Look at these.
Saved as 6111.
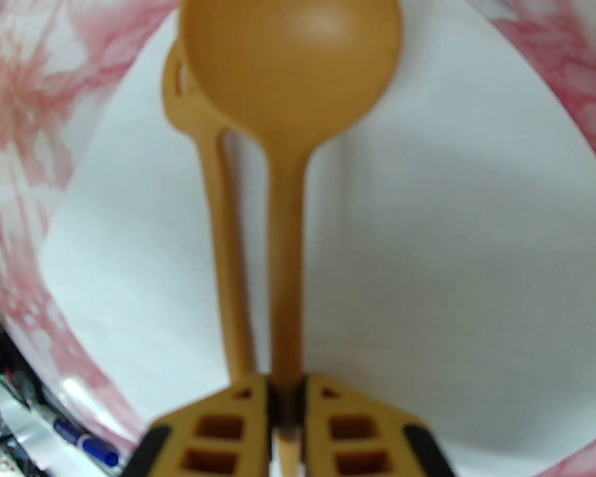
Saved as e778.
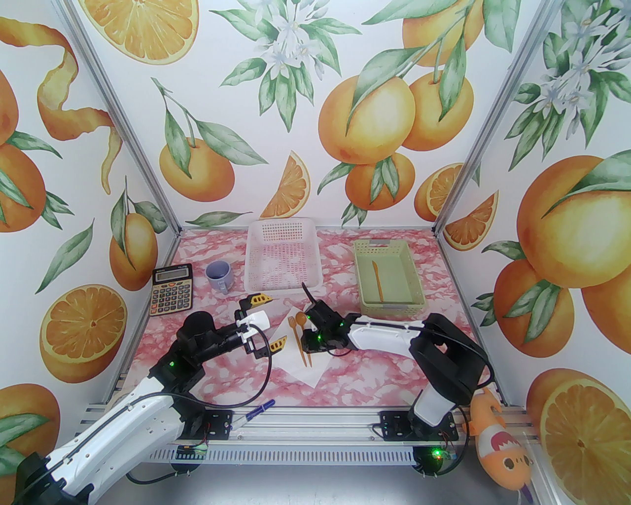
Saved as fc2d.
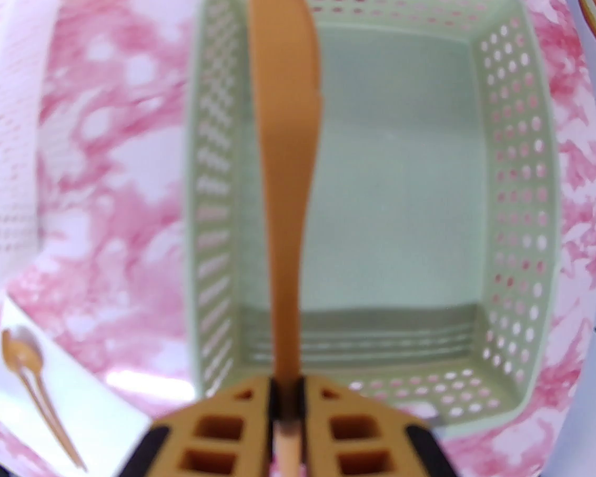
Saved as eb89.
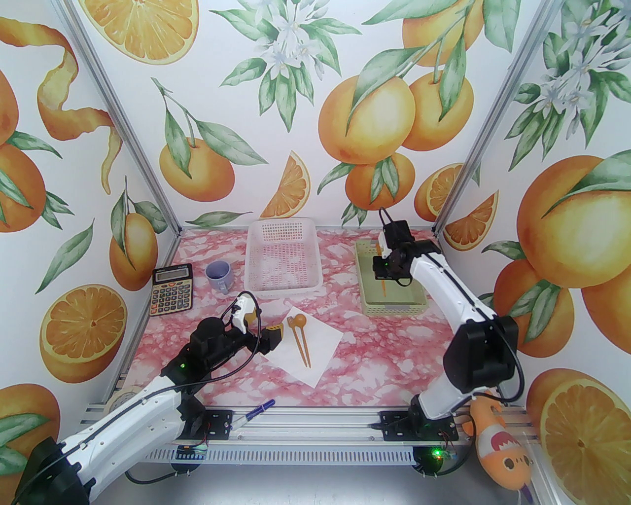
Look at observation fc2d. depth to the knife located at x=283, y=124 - 6.2cm
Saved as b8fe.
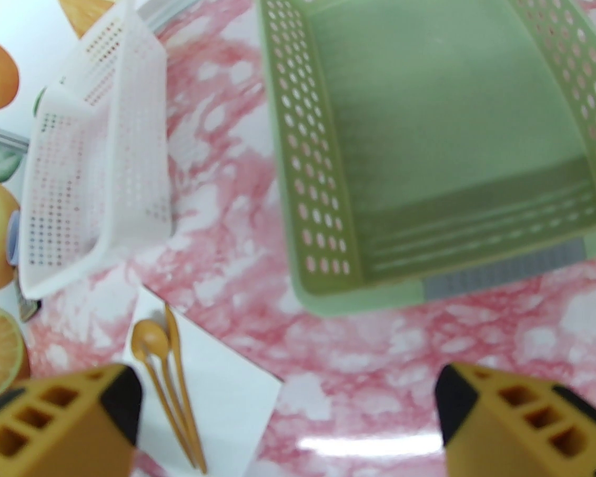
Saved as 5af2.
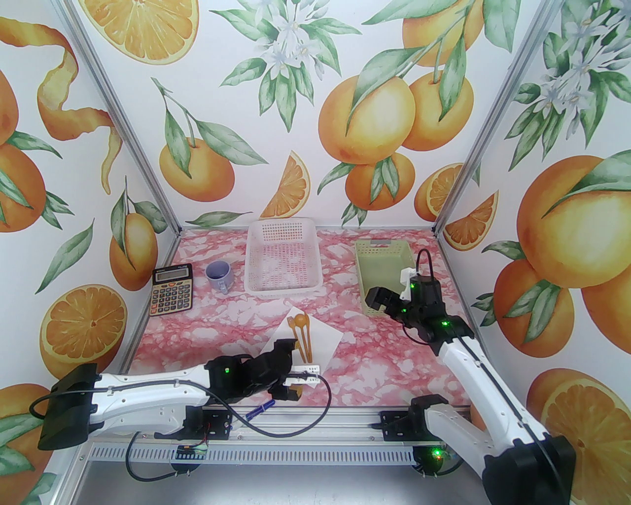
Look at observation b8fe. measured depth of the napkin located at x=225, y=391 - 29.1cm
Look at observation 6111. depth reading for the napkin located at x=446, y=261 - 7.8cm
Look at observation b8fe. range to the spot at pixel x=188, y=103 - 36.7cm
